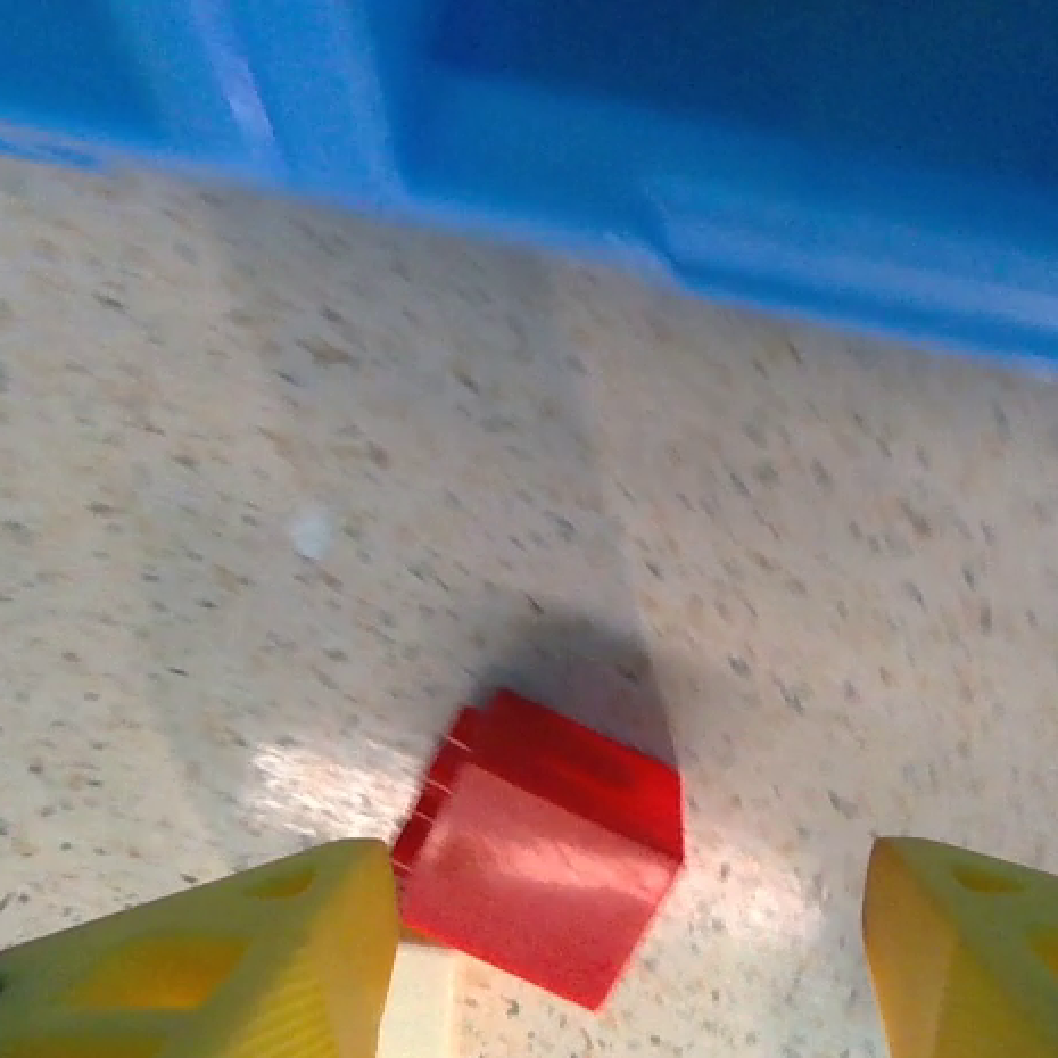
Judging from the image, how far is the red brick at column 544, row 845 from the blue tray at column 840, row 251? Around 9.5 cm.
